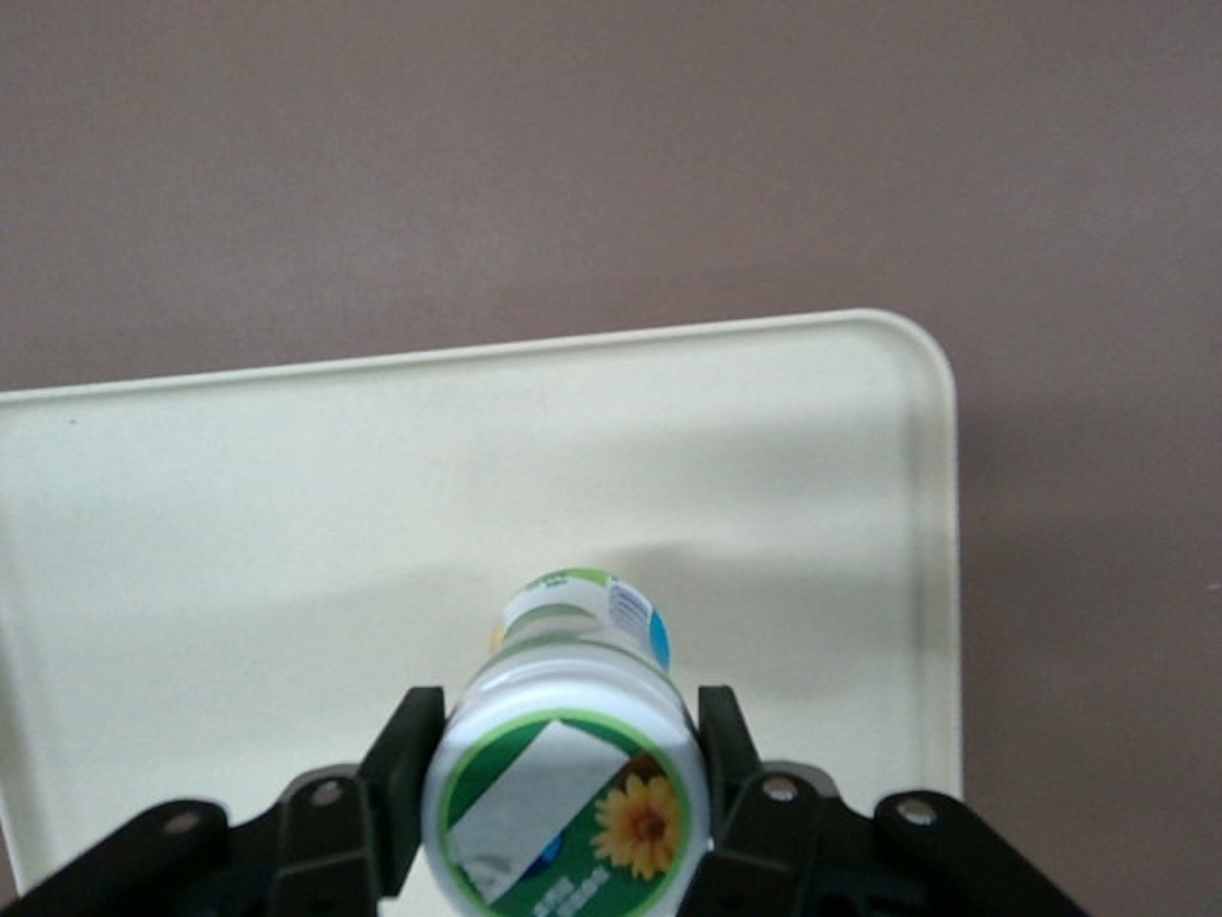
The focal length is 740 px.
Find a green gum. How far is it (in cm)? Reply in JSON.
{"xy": [566, 763], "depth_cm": 13.1}
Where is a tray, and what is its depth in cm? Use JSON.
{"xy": [287, 516], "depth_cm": 28.5}
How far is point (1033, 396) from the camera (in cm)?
27.4
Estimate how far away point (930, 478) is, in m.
0.278
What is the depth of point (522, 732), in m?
0.130
